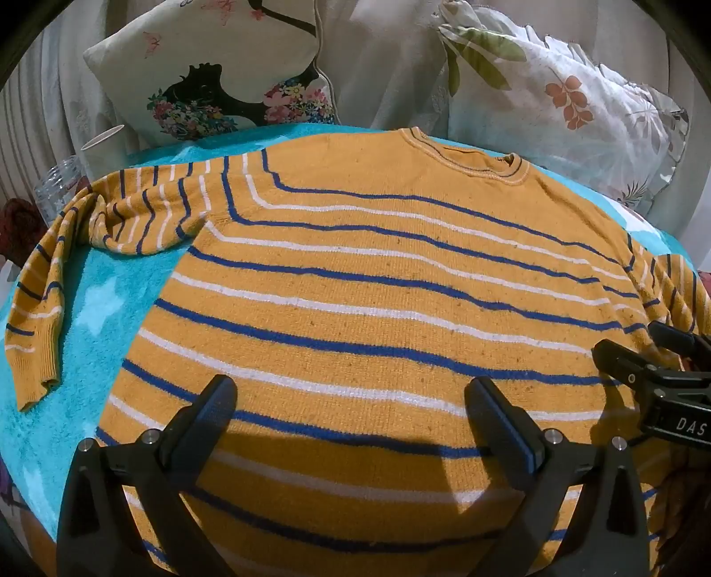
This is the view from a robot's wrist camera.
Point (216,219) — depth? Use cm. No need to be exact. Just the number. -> 16
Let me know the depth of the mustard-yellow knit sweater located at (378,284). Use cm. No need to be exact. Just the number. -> 14
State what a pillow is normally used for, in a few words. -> Resting the head on
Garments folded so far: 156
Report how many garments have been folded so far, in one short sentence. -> So far, 156 garments have been folded.
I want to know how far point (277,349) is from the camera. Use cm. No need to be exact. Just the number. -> 12
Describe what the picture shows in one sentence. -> A mustard-yellow sweater with blue and white stripes is spread out on a turquoise cover, with two decorated pillows behind it and black grippers in the foreground.
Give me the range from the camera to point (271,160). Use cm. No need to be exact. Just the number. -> 24
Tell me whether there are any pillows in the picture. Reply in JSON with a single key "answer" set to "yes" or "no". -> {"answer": "yes"}
